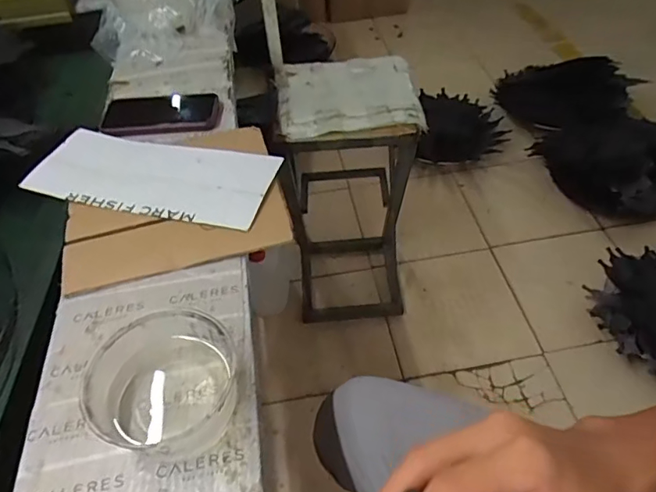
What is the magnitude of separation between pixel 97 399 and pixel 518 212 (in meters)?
1.57

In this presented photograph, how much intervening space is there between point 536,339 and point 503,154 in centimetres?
76.7

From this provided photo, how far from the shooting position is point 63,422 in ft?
1.43

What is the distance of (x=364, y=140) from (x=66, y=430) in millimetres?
749

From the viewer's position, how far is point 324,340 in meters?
1.44

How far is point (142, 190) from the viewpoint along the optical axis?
61.1cm

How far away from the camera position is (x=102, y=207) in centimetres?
60.6

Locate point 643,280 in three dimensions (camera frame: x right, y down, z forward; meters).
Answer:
(0.914, 0.101, 1.417)

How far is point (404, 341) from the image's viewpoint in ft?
4.57

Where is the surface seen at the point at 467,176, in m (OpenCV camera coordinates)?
(0.520, -0.258, 1.835)

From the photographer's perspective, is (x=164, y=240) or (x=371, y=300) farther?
(x=371, y=300)

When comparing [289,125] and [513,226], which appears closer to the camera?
[289,125]

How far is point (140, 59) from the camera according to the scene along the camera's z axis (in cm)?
86.1

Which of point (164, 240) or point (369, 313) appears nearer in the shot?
point (164, 240)

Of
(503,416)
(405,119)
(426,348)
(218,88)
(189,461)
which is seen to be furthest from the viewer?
(426,348)

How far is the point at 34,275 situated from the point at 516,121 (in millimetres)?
1822

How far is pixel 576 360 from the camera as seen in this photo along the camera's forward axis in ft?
4.39

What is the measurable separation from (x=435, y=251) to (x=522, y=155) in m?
0.56

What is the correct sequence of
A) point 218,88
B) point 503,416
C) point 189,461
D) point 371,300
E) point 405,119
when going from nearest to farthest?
point 503,416 → point 189,461 → point 218,88 → point 405,119 → point 371,300

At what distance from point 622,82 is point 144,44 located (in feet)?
6.39

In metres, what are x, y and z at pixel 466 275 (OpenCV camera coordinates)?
(0.448, 0.094, 1.590)

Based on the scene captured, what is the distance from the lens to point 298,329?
144.6 cm

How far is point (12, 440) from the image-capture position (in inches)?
17.52
